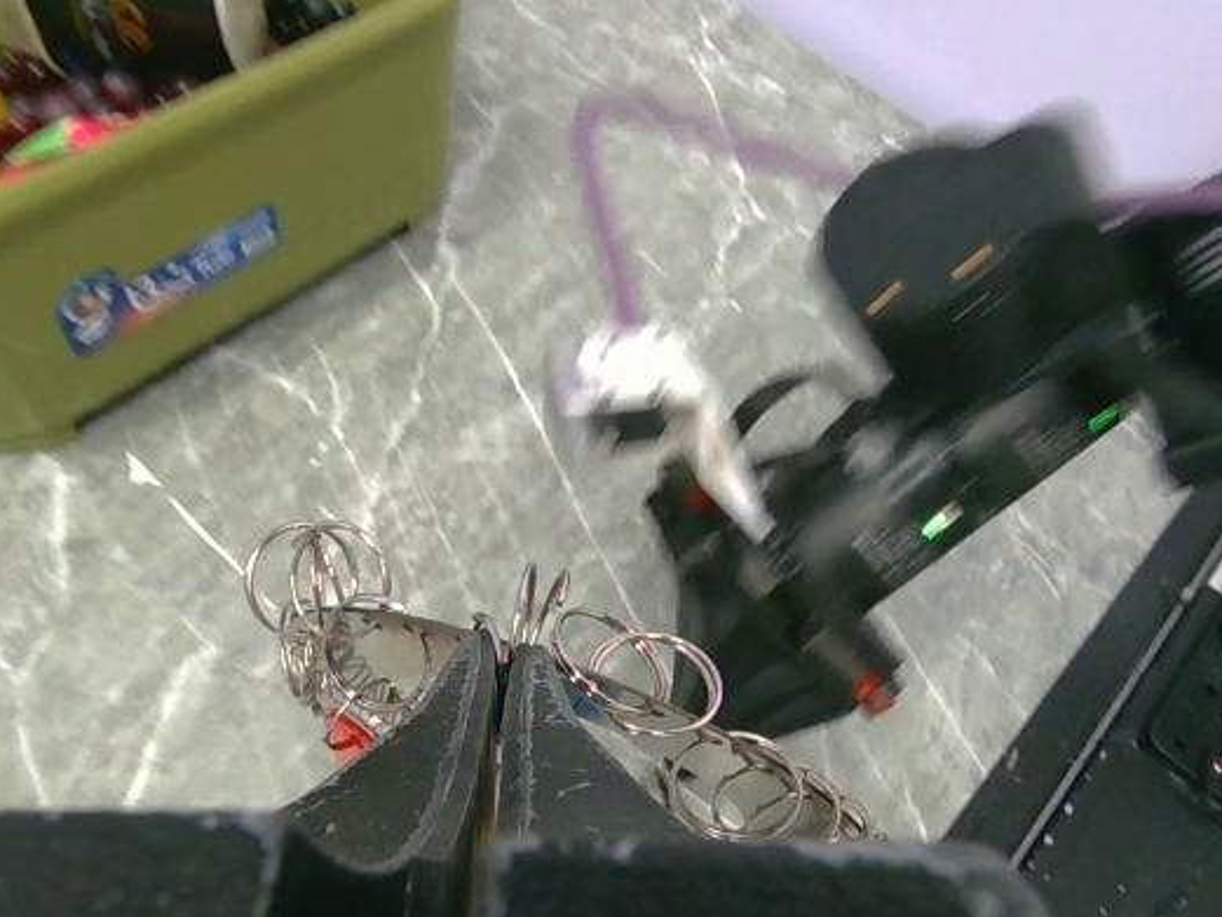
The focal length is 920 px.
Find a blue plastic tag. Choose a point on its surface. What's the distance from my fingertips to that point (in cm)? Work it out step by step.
Where the fingertips would meet: at (511, 659), depth ≈ 14.9 cm
Blue plastic tag: at (99, 308), depth ≈ 42.6 cm
Forward = object depth - fingertip depth = 42.6 - 14.9 = 27.7 cm
Right of the fingertips ≈ -20.4 cm
Down from the fingertips ≈ -13.1 cm
Distance = √(forward² + right² + down²) = √(27.7² + (-20.4)² + (-13.1)²) = 36.8 cm
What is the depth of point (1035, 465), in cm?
28.3
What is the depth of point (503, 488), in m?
0.502
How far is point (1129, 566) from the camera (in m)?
0.516
